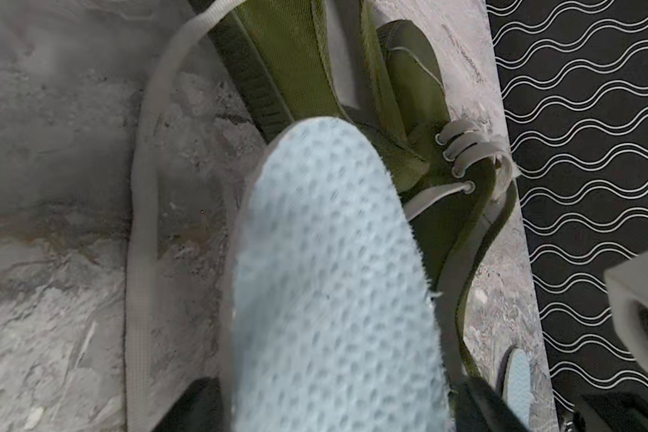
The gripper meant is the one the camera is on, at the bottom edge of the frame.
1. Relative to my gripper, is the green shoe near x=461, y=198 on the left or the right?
Right
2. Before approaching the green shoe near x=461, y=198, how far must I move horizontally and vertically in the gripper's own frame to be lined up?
7.1cm right, then 4.2cm down
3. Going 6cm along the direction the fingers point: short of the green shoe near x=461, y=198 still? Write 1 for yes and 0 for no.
1
